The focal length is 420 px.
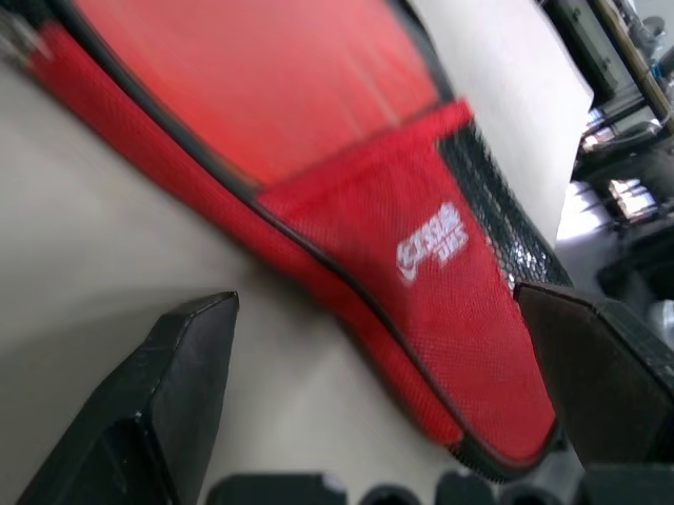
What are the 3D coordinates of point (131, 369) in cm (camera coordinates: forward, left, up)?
(6.5, 3.2, -1.8)

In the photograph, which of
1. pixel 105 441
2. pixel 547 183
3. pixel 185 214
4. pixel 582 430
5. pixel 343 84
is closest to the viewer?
pixel 105 441

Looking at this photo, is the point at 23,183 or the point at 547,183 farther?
the point at 547,183

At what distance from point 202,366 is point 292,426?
0.128 feet

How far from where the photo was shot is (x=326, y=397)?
0.11 meters

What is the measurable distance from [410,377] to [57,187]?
0.331ft

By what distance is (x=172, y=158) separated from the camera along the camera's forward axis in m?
0.10

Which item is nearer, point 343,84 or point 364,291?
point 364,291

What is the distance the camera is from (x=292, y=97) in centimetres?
12.7

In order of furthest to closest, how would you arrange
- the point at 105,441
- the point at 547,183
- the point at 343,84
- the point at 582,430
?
the point at 547,183
the point at 343,84
the point at 582,430
the point at 105,441

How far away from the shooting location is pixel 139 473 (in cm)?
6.0

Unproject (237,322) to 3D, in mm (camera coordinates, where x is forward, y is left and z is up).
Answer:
(104, 25, -17)

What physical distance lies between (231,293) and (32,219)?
4.3 cm

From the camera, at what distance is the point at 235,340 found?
0.10m

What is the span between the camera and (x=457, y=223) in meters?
0.15

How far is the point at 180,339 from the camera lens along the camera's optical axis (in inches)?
2.77

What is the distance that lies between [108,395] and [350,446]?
0.235ft

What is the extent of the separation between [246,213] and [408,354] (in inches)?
2.37

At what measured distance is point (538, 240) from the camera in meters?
0.18

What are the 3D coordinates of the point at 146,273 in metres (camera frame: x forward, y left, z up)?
(0.095, 0.044, -0.004)

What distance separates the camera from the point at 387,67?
0.547ft

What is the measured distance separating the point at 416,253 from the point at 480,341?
0.04 metres

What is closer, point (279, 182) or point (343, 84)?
point (279, 182)
